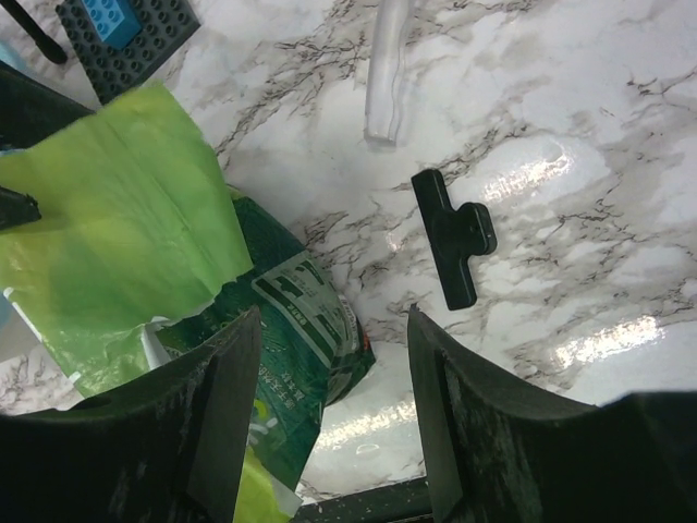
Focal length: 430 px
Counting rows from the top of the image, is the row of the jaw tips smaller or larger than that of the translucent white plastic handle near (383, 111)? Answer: Larger.
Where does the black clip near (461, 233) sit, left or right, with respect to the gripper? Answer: Right.
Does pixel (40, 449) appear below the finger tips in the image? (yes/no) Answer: Yes.
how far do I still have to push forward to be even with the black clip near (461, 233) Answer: 12.1 centimetres.
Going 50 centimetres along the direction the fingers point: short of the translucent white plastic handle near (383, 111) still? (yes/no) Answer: No.
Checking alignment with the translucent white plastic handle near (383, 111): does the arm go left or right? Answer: Right.
